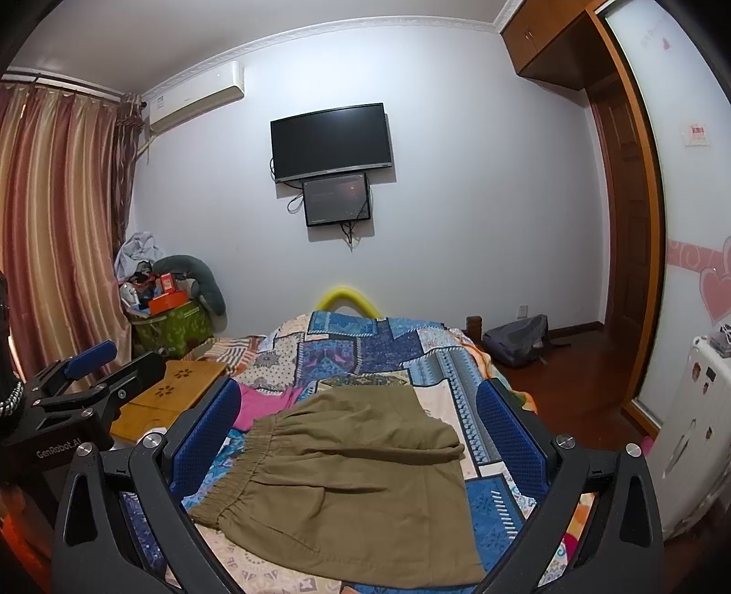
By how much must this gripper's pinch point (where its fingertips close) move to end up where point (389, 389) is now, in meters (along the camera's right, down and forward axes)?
(0.075, 0.165, 0.510)

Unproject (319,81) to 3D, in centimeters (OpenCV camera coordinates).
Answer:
(-25.7, -149.9, 146.4)

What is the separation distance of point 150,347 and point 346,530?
1872 millimetres

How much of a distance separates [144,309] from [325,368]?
4.684ft

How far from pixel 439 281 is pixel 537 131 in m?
1.383

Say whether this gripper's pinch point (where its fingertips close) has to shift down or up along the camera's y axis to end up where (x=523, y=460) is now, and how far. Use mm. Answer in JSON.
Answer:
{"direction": "down", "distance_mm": 19}

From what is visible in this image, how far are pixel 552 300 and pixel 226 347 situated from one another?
2184 millimetres

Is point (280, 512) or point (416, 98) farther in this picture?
point (416, 98)

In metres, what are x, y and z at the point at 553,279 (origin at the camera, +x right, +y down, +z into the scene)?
(1.456, -0.177, 1.728)

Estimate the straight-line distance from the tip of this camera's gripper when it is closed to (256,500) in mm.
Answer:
318

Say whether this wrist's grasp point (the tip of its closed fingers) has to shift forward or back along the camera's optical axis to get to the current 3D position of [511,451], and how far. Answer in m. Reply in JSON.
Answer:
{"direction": "back", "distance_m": 0.044}

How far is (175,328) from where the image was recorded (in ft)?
4.916

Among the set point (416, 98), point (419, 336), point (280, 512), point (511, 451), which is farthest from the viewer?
point (416, 98)

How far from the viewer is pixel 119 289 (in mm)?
1502

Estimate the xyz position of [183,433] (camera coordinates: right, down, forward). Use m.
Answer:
(-0.059, 0.044, 0.075)

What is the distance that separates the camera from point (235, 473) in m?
0.343

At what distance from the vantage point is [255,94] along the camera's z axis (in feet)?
4.931

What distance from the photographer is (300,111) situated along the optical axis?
1.535 m

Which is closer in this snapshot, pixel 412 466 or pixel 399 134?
pixel 412 466

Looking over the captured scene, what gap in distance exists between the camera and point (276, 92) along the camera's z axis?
149.7 centimetres

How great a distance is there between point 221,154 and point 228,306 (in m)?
1.116

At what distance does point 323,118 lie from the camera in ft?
4.856

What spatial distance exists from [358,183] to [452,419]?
4.700ft

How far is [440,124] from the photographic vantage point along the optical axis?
1.509 m

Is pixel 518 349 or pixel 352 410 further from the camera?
pixel 518 349

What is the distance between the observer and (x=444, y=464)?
406mm

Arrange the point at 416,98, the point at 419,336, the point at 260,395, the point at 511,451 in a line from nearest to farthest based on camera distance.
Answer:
1. the point at 511,451
2. the point at 260,395
3. the point at 419,336
4. the point at 416,98
